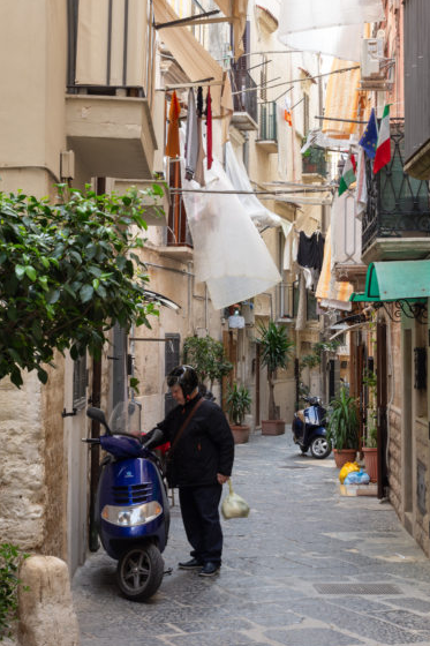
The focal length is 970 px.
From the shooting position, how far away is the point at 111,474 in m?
8.03

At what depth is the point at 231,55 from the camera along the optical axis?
24.1m

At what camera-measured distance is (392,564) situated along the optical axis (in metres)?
9.36

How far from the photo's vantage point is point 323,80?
41.1 meters

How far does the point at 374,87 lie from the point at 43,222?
1125cm

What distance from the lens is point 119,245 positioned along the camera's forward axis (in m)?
4.68

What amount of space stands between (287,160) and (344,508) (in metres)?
23.7

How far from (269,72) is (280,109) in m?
1.60

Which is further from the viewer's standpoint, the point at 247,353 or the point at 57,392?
the point at 247,353

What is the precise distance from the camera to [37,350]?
4.61m

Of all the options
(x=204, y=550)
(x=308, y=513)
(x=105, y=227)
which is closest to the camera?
(x=105, y=227)

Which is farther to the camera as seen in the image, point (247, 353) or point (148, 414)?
point (247, 353)

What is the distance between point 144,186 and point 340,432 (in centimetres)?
821

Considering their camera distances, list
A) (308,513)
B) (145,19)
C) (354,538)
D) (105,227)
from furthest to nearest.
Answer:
(308,513), (354,538), (145,19), (105,227)

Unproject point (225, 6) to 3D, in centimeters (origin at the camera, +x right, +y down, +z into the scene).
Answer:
(10, -307, 940)

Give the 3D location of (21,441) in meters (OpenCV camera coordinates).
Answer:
(-1.29, 0.79, 6.47)

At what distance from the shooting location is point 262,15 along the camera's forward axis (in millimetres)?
32117

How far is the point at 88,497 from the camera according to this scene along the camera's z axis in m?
9.74

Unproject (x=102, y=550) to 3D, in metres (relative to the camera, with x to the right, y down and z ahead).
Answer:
(-1.17, 2.35, 10.01)

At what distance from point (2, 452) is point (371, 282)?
420 cm

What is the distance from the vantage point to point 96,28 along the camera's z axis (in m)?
7.43

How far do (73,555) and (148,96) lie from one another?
3.92m

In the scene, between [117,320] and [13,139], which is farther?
[13,139]
